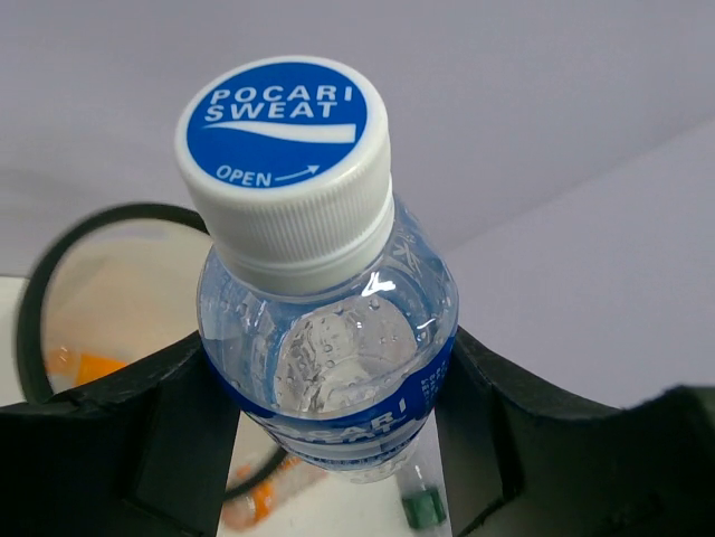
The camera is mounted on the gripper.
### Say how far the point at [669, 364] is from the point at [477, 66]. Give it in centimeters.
51.9 centimeters

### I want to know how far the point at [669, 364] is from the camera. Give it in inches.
24.2 inches

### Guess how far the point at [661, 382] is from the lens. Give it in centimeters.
61.7 centimeters

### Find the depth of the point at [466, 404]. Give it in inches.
3.8 inches

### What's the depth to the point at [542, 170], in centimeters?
60.3 centimeters

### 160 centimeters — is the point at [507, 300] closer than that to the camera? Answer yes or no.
Yes

